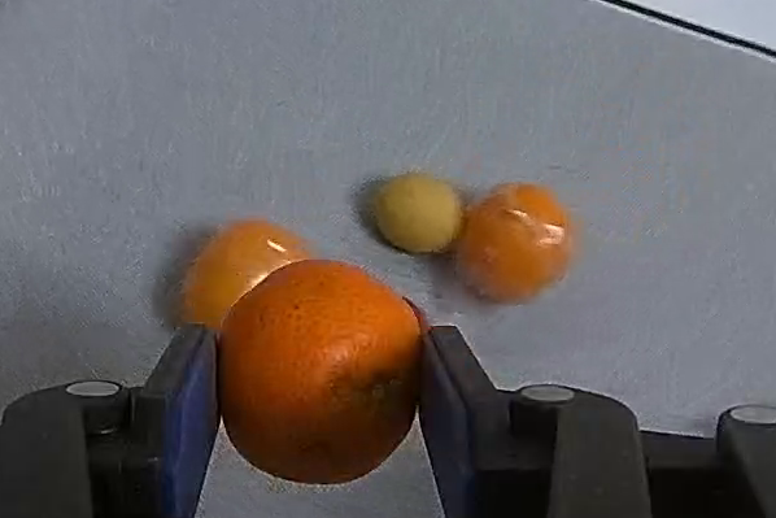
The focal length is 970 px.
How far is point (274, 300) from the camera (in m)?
0.150
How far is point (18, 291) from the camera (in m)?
0.264
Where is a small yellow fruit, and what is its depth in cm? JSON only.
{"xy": [418, 210], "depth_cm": 31.0}
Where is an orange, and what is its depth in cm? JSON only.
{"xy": [318, 351], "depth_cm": 14.2}
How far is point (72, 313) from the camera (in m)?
0.267
